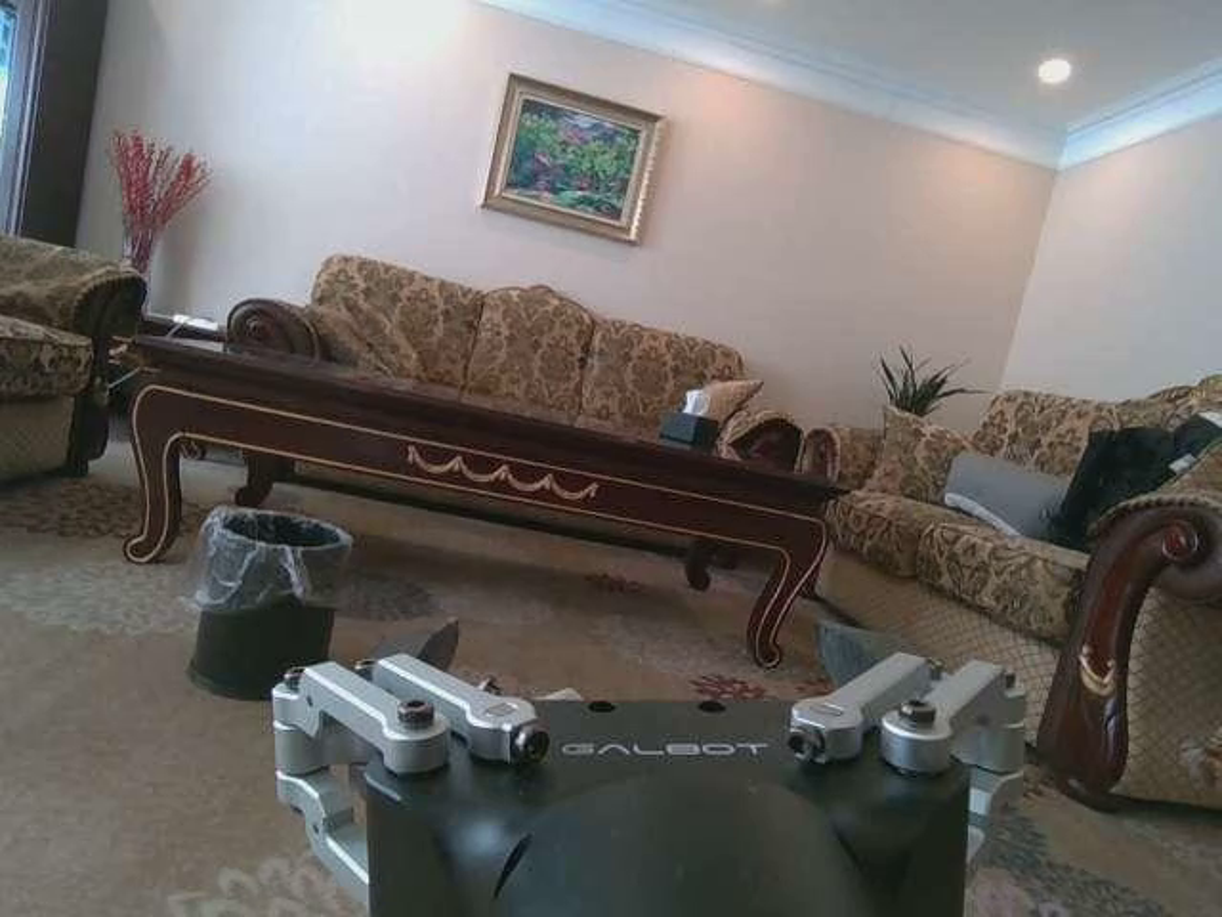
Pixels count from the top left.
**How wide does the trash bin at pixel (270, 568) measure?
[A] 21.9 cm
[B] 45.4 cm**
[A] 21.9 cm

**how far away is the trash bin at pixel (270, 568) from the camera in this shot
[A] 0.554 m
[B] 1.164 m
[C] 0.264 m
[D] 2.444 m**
[B] 1.164 m

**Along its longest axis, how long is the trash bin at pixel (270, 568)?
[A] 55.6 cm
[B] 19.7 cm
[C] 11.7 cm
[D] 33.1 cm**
[D] 33.1 cm

